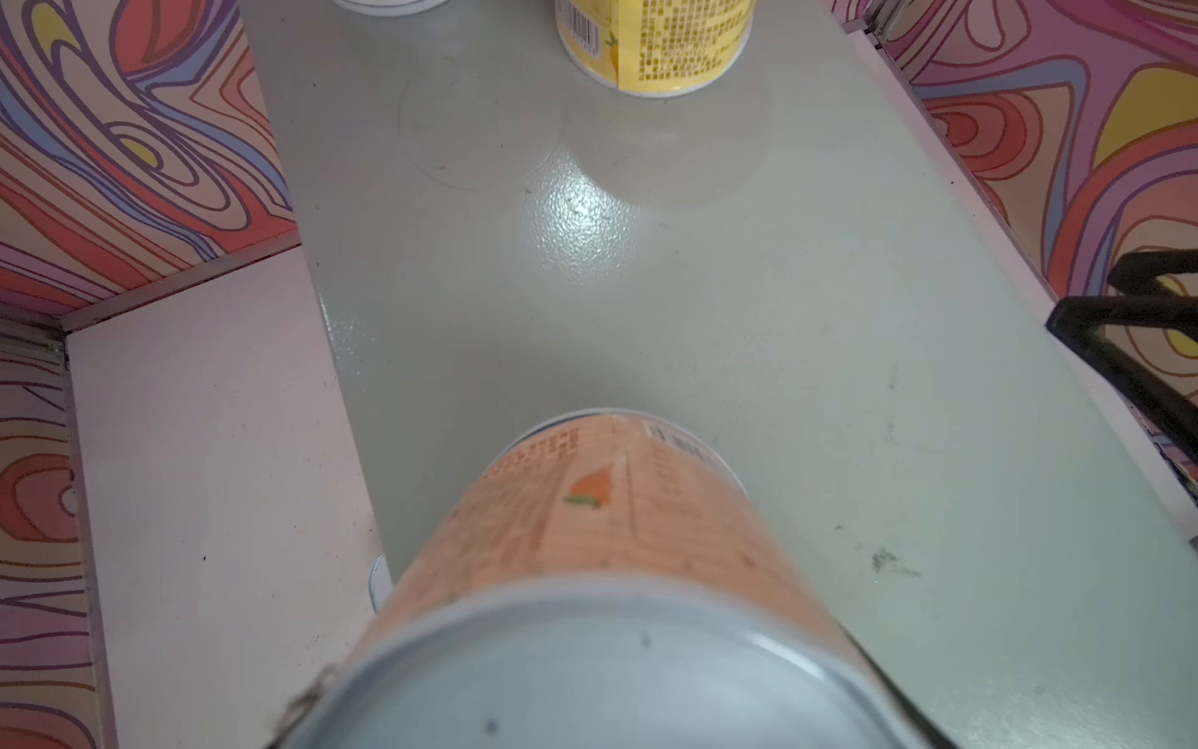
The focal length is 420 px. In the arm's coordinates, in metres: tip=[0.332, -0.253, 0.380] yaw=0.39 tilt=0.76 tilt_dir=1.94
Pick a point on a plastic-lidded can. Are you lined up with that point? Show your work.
Plastic-lidded can: at (655, 48)
Spot straight below the gripper: (597, 590)
Offset right in the image ≈ 0.019 m
Offset up in the image ≈ 0.156 m
Image right, in the arm's axes = (cos(yaw), sin(yaw)) = (cos(0.39), sin(0.39)) = (0.925, 0.380)
Image up, in the arm's axes = (-sin(yaw), cos(yaw)) = (-0.380, 0.925)
Move = offset right · image right + offset up · image up = 0.019 · (0.925, 0.380) + 0.156 · (-0.380, 0.925) = (-0.042, 0.152) m
Goal = tip + move = (0.332, -0.253) + (-0.042, 0.152) = (0.290, -0.101) m
Distance to move = √((-0.042)² + 0.152²) = 0.158 m
Lined up (within 0.02 m)? 0.158 ≥ 0.02, so no
